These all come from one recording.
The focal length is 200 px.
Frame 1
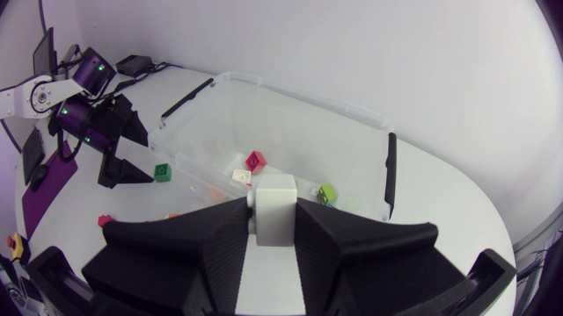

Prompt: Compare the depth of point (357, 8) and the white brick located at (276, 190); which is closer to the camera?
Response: the white brick located at (276, 190)

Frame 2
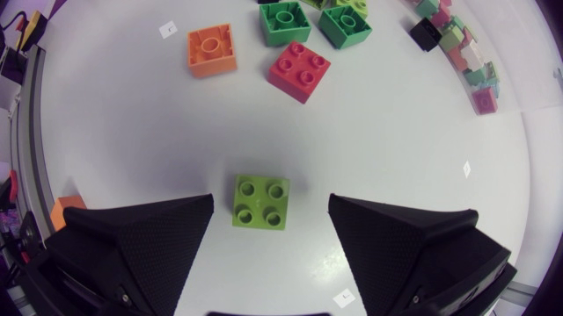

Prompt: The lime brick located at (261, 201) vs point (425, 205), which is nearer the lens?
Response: the lime brick located at (261, 201)

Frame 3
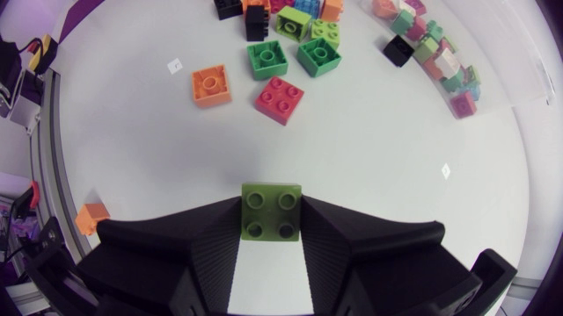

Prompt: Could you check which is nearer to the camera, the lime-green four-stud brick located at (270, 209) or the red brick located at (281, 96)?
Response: the lime-green four-stud brick

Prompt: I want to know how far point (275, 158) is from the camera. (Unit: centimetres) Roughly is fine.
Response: 18 cm

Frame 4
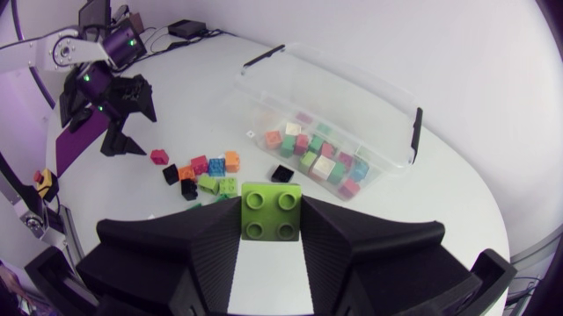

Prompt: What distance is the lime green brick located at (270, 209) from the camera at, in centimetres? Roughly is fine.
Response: 10 cm

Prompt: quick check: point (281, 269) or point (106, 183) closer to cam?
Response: point (281, 269)

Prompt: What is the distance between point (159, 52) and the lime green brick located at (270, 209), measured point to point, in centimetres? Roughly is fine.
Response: 94 cm

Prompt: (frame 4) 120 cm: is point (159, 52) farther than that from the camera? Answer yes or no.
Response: no

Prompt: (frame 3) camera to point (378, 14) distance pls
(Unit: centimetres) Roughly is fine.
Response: 21 cm

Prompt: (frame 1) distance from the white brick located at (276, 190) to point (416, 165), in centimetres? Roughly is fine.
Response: 49 cm

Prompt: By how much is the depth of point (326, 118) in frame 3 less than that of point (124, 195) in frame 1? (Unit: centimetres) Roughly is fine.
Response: 15 cm

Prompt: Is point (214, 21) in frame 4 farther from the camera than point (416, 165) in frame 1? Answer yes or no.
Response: yes

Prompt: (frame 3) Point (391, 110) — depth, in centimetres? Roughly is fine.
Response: 19 cm

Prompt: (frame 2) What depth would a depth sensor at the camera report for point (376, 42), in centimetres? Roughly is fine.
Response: 15 cm

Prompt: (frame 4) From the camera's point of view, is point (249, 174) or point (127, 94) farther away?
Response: point (249, 174)

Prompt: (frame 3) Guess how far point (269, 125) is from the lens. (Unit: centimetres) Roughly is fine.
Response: 18 cm

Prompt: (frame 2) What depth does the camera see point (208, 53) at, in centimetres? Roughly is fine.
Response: 12 cm

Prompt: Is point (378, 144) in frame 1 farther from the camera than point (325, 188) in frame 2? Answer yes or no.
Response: yes

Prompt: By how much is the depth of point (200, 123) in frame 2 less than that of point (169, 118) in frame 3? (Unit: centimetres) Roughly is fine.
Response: 5 cm

